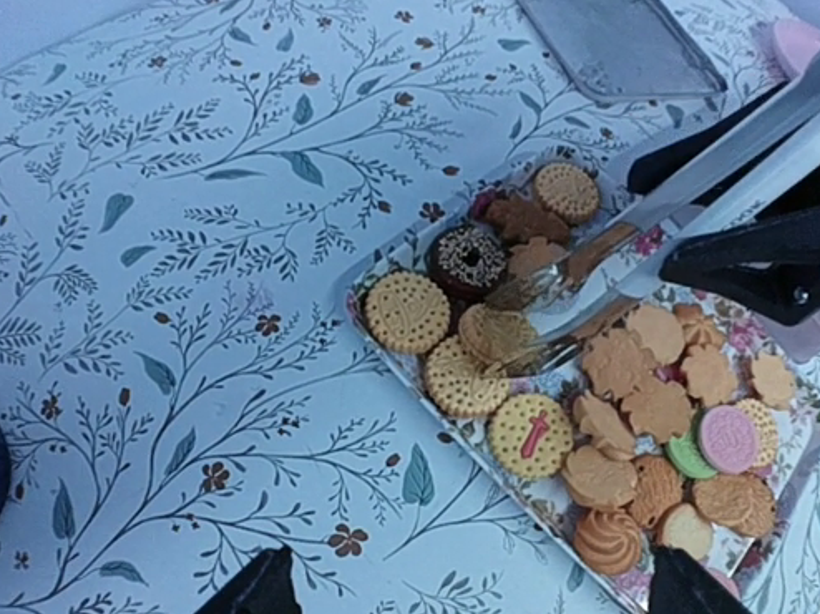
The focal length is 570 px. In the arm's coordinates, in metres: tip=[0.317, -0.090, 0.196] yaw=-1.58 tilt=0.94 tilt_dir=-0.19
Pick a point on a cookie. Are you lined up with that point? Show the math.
Cookie: at (407, 309)
Where the gripper would land, going straight down: (385, 569)
Error right in the image ≈ 0.005 m
Error up in the image ≈ 0.140 m
Image right, in the arm's axes = (cos(yaw), sin(yaw)) = (cos(-1.58), sin(-1.58)) = (-0.009, -1.000)
Image up, in the arm's axes = (-sin(yaw), cos(yaw)) = (1.000, -0.009)
Move = error right × image right + error up × image up = 0.005 × (-0.009, -1.000) + 0.140 × (1.000, -0.009) = (0.140, -0.006) m
New position = tip + move = (0.317, -0.090) + (0.140, -0.006) = (0.457, -0.096) m
Distance to move = √(0.140² + (-0.006)²) = 0.140 m
Lined up (within 0.02 m)? 0.140 ≥ 0.02, so no
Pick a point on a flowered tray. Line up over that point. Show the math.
Flowered tray: at (805, 425)
Where the gripper would land, going straight down: (385, 569)
Error right in the image ≈ 0.293 m
Error up in the image ≈ 0.082 m
Image right, in the arm's axes = (cos(yaw), sin(yaw)) = (cos(-1.58), sin(-1.58)) = (-0.009, -1.000)
Image up, in the arm's axes = (-sin(yaw), cos(yaw)) = (1.000, -0.009)
Move = error right × image right + error up × image up = 0.293 × (-0.009, -1.000) + 0.082 × (1.000, -0.009) = (0.079, -0.294) m
New position = tip + move = (0.317, -0.090) + (0.079, -0.294) = (0.396, -0.384) m
Distance to move = √(0.079² + (-0.294)²) = 0.304 m
Lined up before moving (within 0.02 m)? 0.304 ≥ 0.02, so no
